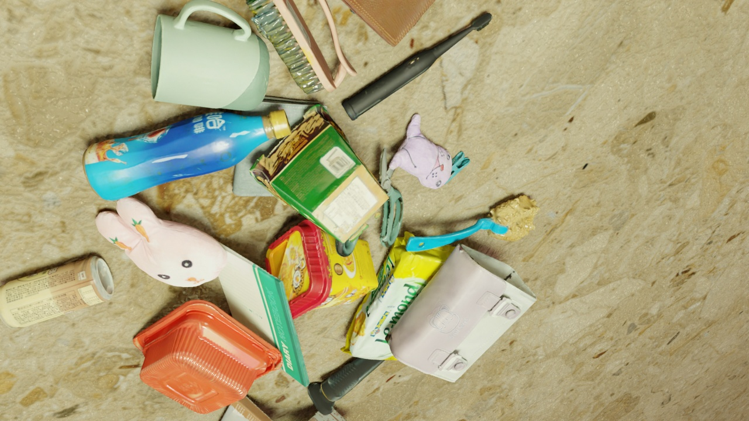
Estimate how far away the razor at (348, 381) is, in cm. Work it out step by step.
Edge pixels: (322, 414), (378, 360)
Physical span across the line of sight ≈ 14.1 cm
Apparent span = √((378 − 322)² + (414 − 360)²) = 78 px
Focal length ≈ 540 px
Distance = focal length × physical span / apparent span = 540 × 14.1 / 78 = 97.6 cm
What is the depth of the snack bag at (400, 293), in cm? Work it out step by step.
Edge pixels: (413, 235), (349, 353)
Physical span across the line of sight ≈ 22.0 cm
Apparent span = √((413 − 349)² + (353 − 235)²) = 134 px
Distance = focal length × physical span / apparent span = 540 × 22.0 / 134 = 88.7 cm
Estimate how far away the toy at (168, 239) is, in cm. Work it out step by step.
Edge pixels: (97, 214), (219, 274)
Physical span across the line of sight ≈ 16.9 cm
Apparent span = √((219 − 97)² + (274 − 214)²) = 136 px
Distance = focal length × physical span / apparent span = 540 × 16.9 / 136 = 67.1 cm
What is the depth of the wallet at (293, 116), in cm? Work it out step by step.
Edge pixels: (287, 98), (238, 196)
Physical span across the line of sight ≈ 13.5 cm
Apparent span = √((287 − 238)² + (196 − 98)²) = 110 px
Distance = focal length × physical span / apparent span = 540 × 13.5 / 110 = 66.3 cm
